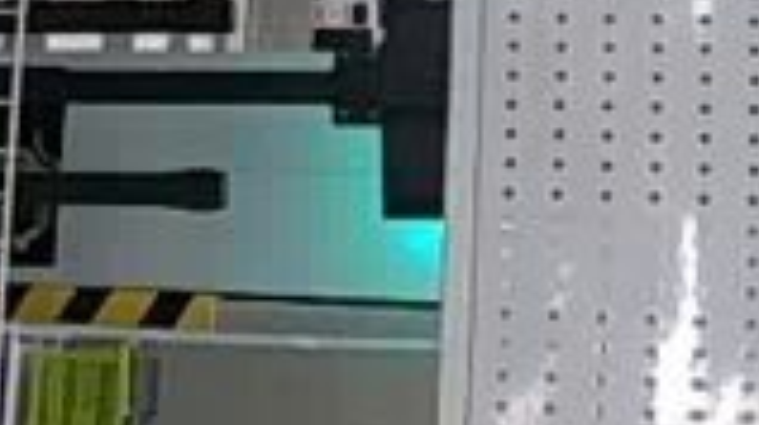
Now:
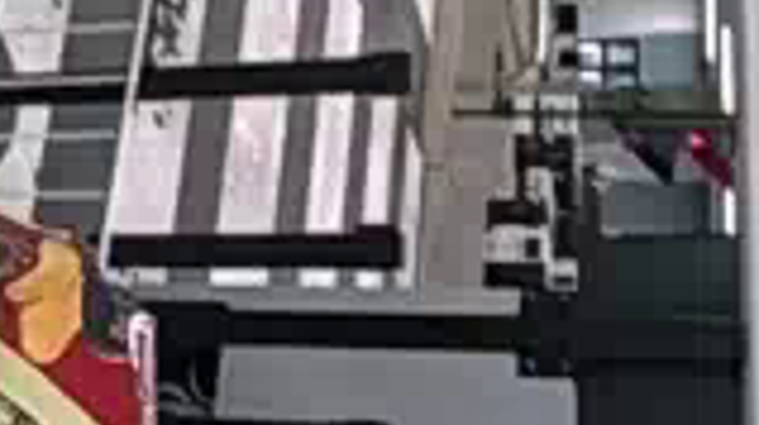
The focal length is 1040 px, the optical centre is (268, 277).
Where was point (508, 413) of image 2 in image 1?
[324, 158]
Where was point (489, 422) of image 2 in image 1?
[308, 167]
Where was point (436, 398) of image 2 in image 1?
[262, 147]
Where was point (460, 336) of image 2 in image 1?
[283, 91]
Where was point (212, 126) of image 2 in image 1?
out of view
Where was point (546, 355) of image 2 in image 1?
[356, 105]
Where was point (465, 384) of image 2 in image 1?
[287, 134]
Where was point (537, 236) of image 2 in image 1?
[364, 2]
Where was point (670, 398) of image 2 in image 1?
hidden
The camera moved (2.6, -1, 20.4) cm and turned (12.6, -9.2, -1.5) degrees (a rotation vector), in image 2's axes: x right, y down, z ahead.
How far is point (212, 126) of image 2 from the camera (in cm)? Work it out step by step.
In image 1: out of view, so can't triangulate
Depth ≈ 336.6 cm
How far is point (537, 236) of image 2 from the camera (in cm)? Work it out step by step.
In image 1: (364, 2)
Lens distortion: small
Without the rotation = (364, 2) rotated by (-12.6, 9.2, 1.5) degrees = (535, 238)
Disparity in x = 535 - 537 = -2 px, too small to triangulate
Depth ≈ 961.5 cm
